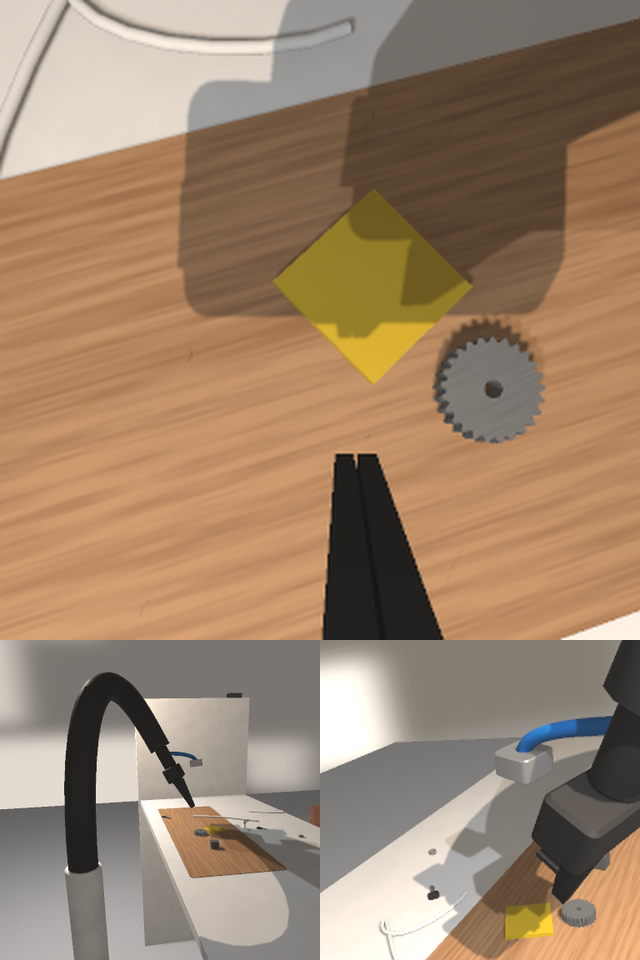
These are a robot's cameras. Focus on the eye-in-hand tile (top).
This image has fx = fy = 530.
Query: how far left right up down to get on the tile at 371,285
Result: 1.2 cm right / 2.8 cm up
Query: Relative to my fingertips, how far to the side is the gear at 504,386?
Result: 6.4 cm right
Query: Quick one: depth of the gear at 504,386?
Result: about 21.2 cm
